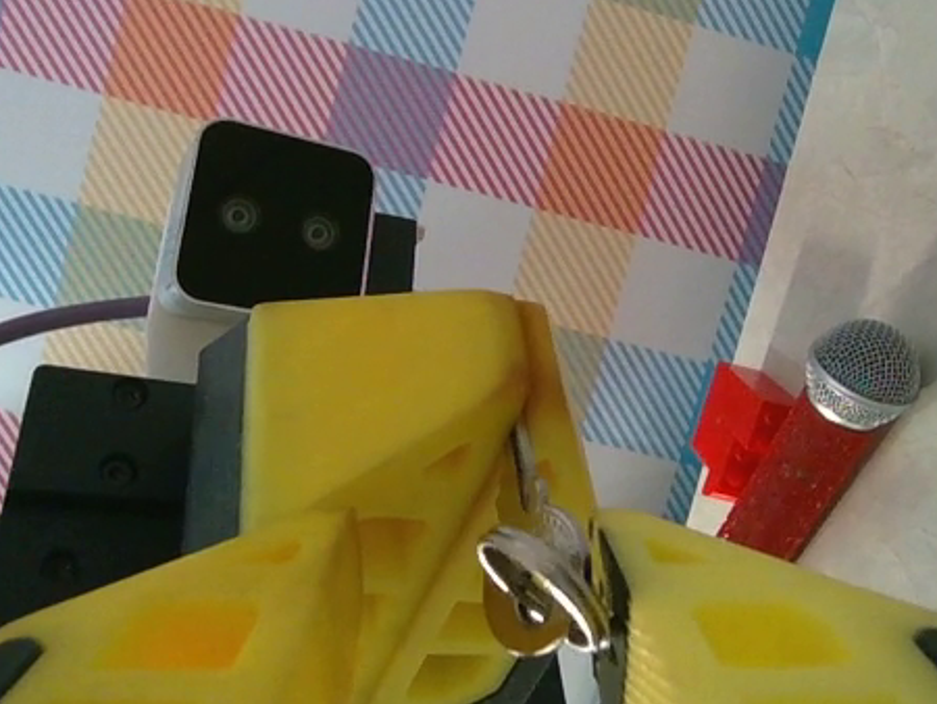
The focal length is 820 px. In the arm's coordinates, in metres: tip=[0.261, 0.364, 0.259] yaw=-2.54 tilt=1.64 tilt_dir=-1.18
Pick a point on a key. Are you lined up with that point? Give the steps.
Key: at (532, 594)
Where the gripper would land if it went straight down: (471, 549)
Error right in the picture ≈ 0.004 m
Error up in the picture ≈ -0.010 m
Picture right, in the arm's axes = (cos(yaw), sin(yaw)) = (cos(-2.54), sin(-2.54)) = (-0.824, -0.566)
Picture up, in the arm's axes = (-sin(yaw), cos(yaw)) = (0.566, -0.824)
Move = error right × picture right + error up × picture up = 0.004 × (-0.824, -0.566) + (-0.010) × (0.566, -0.824) = (-0.009, 0.006) m
Goal = tip + move = (0.261, 0.364) + (-0.009, 0.006) = (0.252, 0.370) m
Distance to move = √((-0.009)² + 0.006²) = 0.011 m
Lined up (within 0.02 m)? 0.011 < 0.02, so yes
